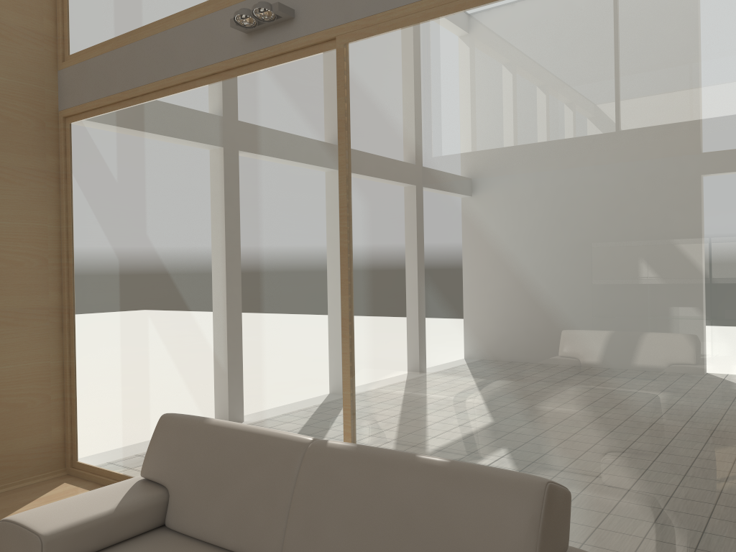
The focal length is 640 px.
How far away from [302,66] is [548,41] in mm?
1356

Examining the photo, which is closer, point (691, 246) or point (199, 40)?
point (691, 246)

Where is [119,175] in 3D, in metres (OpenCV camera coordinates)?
(-1.70, -0.69, 4.35)

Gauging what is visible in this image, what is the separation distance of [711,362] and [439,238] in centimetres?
120

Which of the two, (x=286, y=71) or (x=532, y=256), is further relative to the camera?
(x=286, y=71)

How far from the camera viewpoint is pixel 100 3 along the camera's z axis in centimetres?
446

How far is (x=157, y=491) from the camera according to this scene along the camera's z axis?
103 inches

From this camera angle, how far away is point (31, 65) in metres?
4.58

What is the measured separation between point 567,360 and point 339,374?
1194 mm

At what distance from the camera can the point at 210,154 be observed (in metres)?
3.82

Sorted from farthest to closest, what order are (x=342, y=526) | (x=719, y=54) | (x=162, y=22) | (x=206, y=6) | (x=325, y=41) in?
(x=162, y=22) → (x=206, y=6) → (x=325, y=41) → (x=719, y=54) → (x=342, y=526)

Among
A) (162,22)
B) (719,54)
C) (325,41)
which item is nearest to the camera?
(719,54)

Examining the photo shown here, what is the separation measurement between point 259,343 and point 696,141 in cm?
239

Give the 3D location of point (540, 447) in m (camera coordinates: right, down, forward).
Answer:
(0.71, 0.71, 2.63)

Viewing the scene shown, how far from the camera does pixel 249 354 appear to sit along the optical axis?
12.0 ft

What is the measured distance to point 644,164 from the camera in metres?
2.39

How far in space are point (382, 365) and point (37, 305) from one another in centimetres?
289

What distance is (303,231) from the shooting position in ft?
11.1

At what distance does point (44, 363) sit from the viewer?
4.63 m

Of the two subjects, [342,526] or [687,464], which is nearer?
[342,526]

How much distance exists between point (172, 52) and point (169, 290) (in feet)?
4.88

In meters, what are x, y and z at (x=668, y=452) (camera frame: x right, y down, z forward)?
(1.11, 0.65, 2.35)

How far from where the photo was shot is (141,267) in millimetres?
4222
